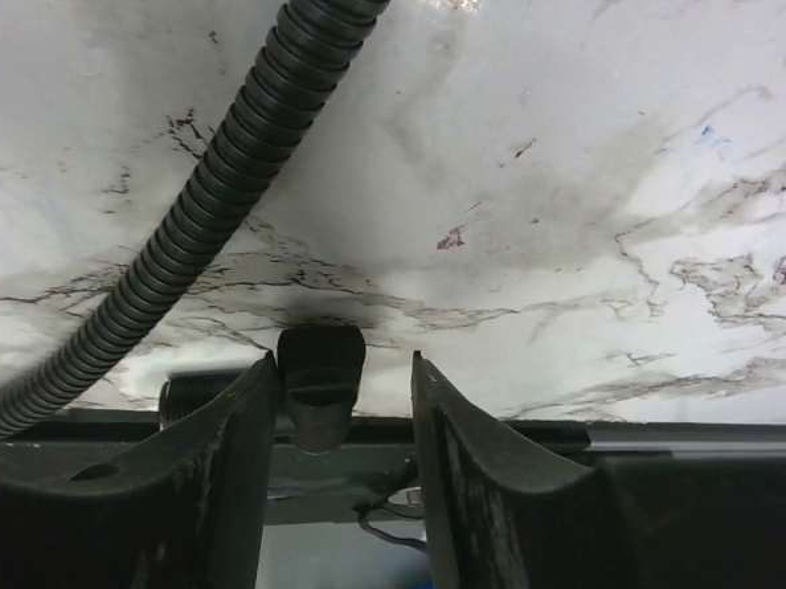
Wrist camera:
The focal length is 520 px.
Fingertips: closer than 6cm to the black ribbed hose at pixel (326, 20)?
no
